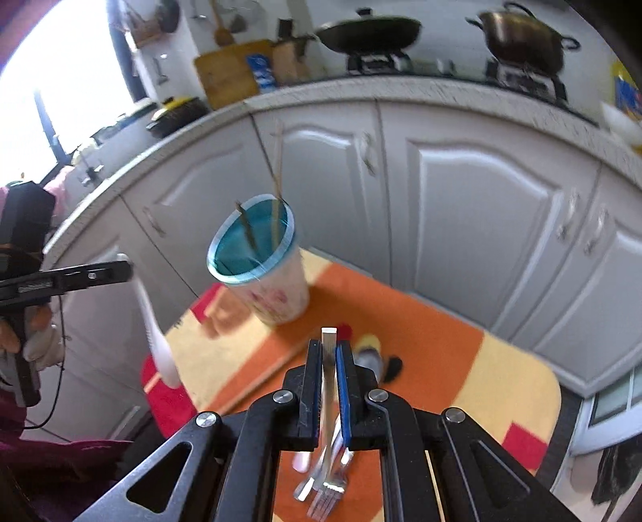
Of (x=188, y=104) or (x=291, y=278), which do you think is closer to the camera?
(x=291, y=278)

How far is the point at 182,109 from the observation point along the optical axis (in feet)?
2.16

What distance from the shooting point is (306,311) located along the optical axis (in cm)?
35.9

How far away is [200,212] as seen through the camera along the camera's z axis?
67.2 centimetres

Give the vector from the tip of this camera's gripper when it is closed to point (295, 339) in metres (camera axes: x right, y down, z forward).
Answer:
(-0.039, 0.038, 0.204)

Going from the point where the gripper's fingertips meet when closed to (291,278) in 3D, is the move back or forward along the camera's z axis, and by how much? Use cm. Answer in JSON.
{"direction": "forward", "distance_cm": 17.4}

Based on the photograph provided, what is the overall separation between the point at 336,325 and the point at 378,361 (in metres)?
0.09

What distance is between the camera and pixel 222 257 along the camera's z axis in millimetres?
315

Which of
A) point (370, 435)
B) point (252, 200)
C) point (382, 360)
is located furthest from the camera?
point (252, 200)

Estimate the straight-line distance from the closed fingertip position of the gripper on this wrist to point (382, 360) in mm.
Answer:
181

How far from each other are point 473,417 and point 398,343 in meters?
0.14

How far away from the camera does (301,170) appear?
697 mm

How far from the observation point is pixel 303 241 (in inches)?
40.50

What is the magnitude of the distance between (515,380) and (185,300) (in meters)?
0.89

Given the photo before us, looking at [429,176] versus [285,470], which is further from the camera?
[429,176]

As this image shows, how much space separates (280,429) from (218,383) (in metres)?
0.29

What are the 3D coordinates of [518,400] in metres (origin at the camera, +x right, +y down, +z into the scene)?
(0.234, 0.139, 0.202)

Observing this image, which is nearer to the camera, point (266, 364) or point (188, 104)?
point (266, 364)

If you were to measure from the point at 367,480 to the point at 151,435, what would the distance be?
1.04 m

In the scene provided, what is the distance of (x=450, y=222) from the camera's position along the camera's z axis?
1.594 ft

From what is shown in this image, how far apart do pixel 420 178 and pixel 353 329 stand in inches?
14.15

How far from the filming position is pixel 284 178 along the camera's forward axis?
0.78m

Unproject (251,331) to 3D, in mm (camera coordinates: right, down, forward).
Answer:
(-107, 70, 356)

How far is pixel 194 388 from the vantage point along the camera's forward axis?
0.31 metres

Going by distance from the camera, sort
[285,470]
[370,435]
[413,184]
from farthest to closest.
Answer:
[413,184]
[285,470]
[370,435]

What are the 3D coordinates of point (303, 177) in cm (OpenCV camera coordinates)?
(-6.1, -33.3, 71.9)

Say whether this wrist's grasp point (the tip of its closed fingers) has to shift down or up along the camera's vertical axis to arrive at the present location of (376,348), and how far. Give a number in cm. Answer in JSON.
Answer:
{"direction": "down", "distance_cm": 3.7}
